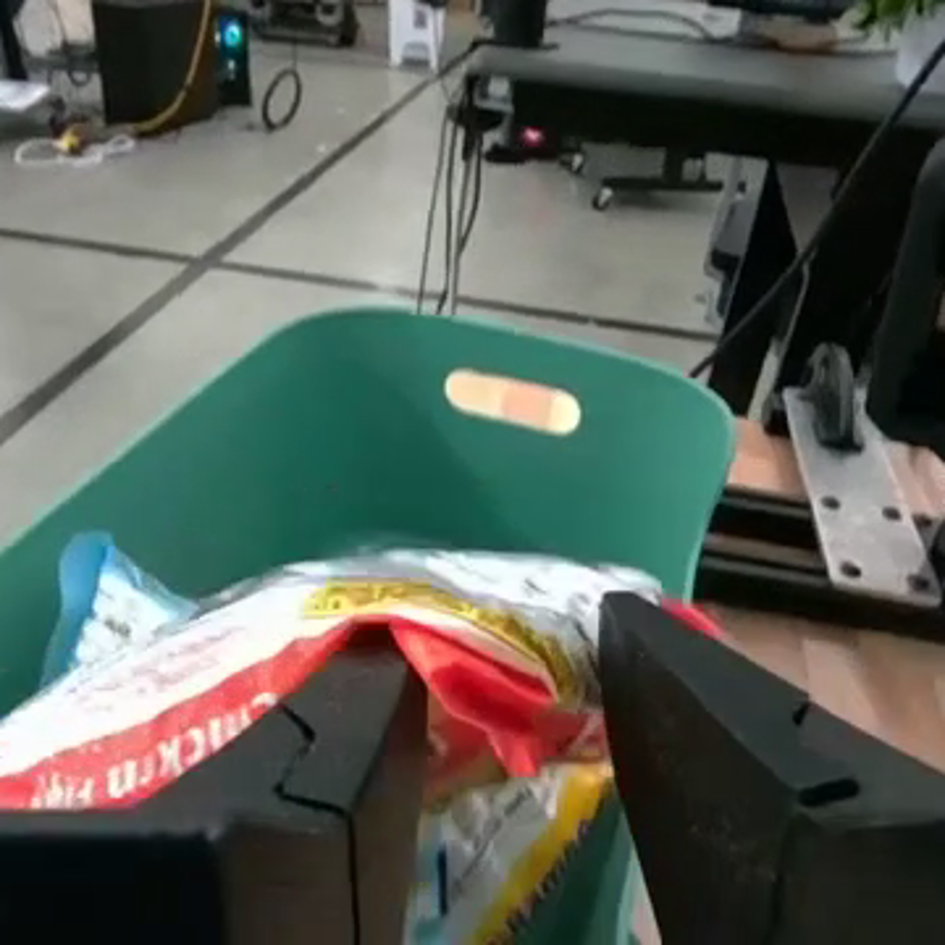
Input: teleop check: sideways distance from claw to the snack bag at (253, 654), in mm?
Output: left 31 millimeters
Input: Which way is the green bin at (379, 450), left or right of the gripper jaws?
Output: left
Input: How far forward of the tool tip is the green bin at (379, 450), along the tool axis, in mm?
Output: about 276 millimeters
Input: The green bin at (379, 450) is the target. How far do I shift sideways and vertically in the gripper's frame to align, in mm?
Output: left 38 millimeters and down 65 millimeters
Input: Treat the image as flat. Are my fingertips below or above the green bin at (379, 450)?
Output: below
